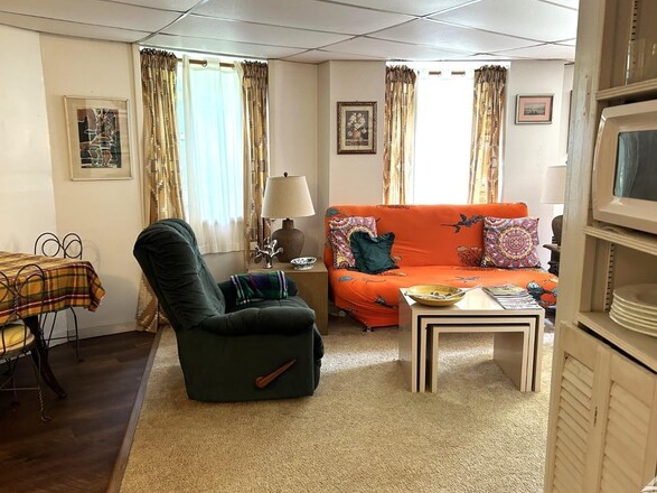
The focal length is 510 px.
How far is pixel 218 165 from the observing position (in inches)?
177

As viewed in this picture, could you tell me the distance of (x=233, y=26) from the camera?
3.40 meters

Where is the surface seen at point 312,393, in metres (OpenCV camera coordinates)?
(-0.09, 0.87, 3.01)

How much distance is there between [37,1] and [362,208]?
2799mm

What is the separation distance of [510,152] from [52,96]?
3.97 metres

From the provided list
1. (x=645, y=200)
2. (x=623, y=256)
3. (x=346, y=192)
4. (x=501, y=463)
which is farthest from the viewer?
(x=346, y=192)

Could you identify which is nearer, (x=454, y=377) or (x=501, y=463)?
(x=501, y=463)

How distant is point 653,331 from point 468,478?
48.7 inches

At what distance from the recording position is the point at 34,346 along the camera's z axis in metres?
2.79

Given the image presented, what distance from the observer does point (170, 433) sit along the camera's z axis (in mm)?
2652

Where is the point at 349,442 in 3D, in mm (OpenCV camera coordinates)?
(107, 983, 2557)

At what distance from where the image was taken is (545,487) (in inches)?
66.5

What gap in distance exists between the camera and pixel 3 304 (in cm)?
257

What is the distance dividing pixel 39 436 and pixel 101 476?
58cm

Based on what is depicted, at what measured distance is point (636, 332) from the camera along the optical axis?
54.9 inches

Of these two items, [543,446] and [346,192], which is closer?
[543,446]

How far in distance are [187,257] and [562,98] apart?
399 centimetres

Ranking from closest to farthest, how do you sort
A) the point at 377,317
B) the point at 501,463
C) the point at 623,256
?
the point at 623,256 < the point at 501,463 < the point at 377,317

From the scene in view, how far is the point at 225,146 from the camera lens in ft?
14.7

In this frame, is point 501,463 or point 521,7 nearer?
point 501,463

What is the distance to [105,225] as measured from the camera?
405 centimetres

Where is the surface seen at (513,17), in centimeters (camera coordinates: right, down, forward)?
(115, -143, 320)

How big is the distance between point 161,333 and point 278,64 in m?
2.55
